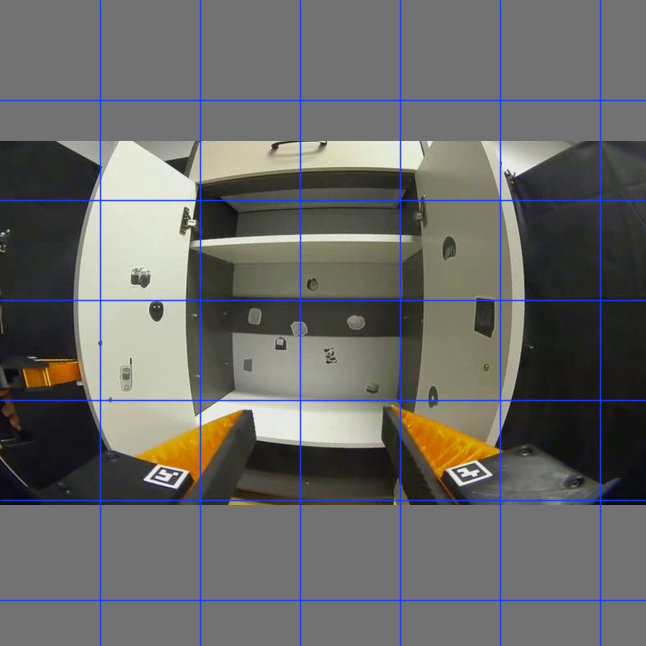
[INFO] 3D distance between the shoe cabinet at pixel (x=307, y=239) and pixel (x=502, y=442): 121.1 centimetres
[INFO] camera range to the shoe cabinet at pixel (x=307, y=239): 44.4 centimetres
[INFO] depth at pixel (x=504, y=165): 80.4 centimetres
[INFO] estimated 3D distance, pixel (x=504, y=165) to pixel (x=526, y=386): 114.4 centimetres
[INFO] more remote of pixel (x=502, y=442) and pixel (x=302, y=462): Pixel (x=502, y=442)
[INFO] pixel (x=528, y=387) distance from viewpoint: 77.7 centimetres
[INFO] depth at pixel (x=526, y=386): 79.0 centimetres
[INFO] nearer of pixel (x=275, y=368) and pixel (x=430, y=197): Pixel (x=430, y=197)
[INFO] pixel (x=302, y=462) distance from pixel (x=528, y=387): 89.0 centimetres
